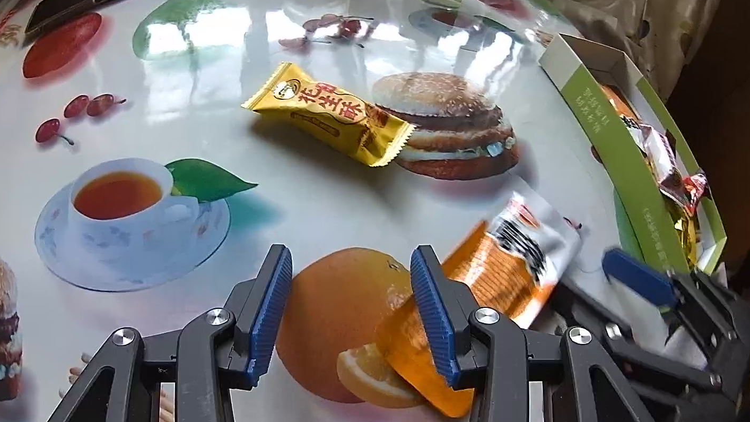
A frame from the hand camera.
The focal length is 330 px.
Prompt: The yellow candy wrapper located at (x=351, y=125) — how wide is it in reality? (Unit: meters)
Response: 0.027 meters wide.

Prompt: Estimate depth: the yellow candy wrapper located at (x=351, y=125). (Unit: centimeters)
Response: The yellow candy wrapper located at (x=351, y=125) sits about 14.8 centimeters away.

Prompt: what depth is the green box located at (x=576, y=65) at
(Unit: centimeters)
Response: About 20.7 centimeters.

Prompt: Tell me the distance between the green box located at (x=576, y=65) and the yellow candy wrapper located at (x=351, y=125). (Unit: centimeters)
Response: It's about 20.3 centimeters.

